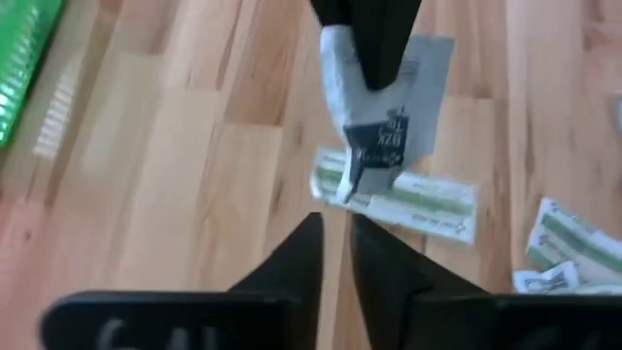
the surface at (56, 91) depth from viewpoint = 212 millimetres
the pale-green strip seen at (408, 198) → the packet seen at (374, 155) length = 83 millimetres
the packet seen at (374, 155) depth = 101 millimetres
viewer distance to the pale-green strip seen at (408, 198) = 174 millimetres
camera-to-surface at (203, 242) distance = 178 millimetres
the surface at (343, 59) camera depth = 87 millimetres
